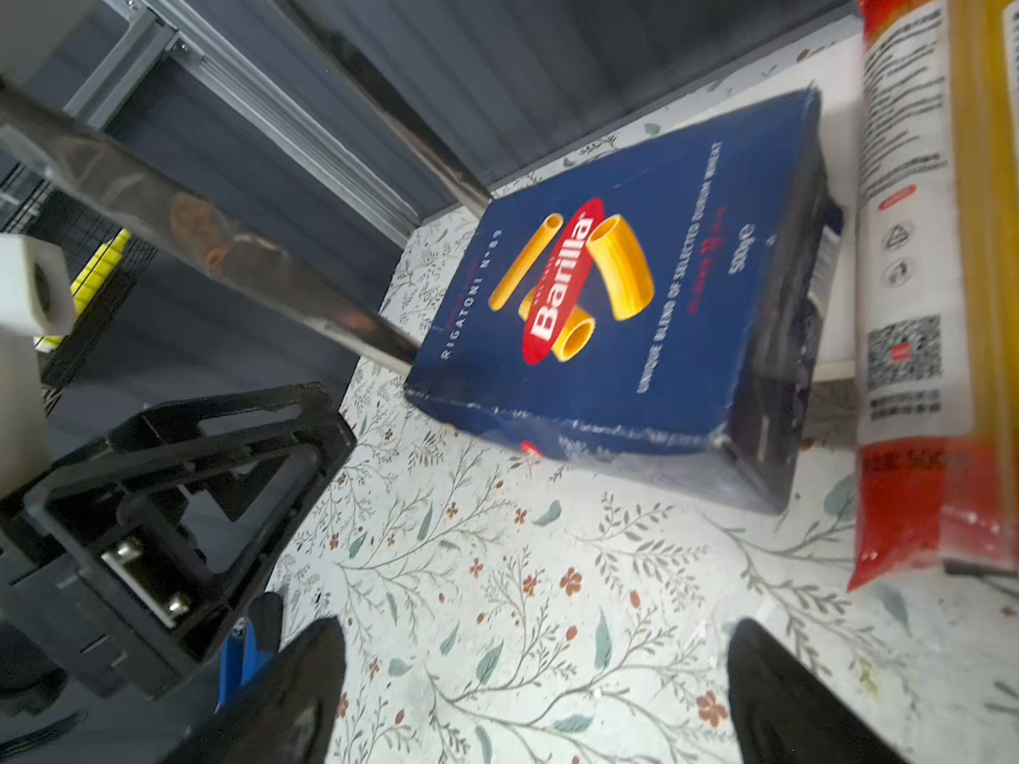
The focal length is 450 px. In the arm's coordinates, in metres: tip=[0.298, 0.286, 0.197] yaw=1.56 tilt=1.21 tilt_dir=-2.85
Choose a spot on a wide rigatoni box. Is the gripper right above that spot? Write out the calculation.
Wide rigatoni box: pixel (622, 339)
Spot straight below the gripper: (770, 696)
Offset right in the image ≈ 0.014 m (measured in the arm's xy plane; from this camera angle, the point appears left of the landing spot)
Offset up in the image ≈ 0.103 m
Image right, in the arm's axes = (cos(yaw), sin(yaw)) = (cos(1.56), sin(1.56)) = (0.011, 1.000)
Image up, in the arm's axes = (-sin(yaw), cos(yaw)) = (-1.000, 0.011)
Move = offset right × image right + offset up × image up = 0.014 × (0.011, 1.000) + 0.103 × (-1.000, 0.011) = (-0.103, 0.015) m
Target = tip + move = (0.298, 0.286) + (-0.103, 0.015) = (0.195, 0.301) m
Distance to move = √((-0.103)² + 0.015²) = 0.104 m
Lined up (within 0.02 m)? 0.104 ≥ 0.02, so no
